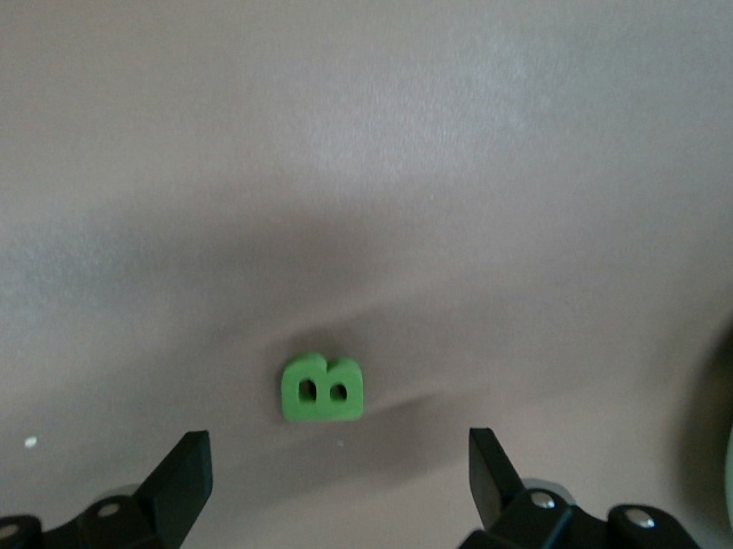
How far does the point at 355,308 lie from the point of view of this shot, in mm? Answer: 169 mm
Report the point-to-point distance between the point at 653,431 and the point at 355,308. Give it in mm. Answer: 138 mm
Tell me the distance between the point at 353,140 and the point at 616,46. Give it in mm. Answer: 100 mm
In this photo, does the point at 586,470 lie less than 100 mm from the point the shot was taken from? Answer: no
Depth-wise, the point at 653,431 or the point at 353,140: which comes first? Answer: the point at 353,140
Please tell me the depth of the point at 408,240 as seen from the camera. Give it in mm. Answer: 165 mm
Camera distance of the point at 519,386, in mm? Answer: 180 mm
